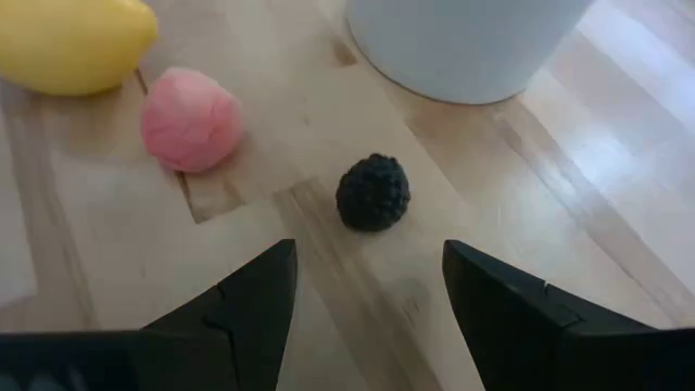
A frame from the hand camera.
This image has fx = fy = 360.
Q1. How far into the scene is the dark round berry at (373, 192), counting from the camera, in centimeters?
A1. 10.8

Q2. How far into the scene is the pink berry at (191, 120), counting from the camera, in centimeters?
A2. 10.5

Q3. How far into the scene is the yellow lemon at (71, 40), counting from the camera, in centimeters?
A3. 10.6

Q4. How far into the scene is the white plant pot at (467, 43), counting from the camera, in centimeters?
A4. 12.9

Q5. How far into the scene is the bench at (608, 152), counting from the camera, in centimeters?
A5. 15.3

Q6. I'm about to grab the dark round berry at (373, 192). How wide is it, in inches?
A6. 0.9

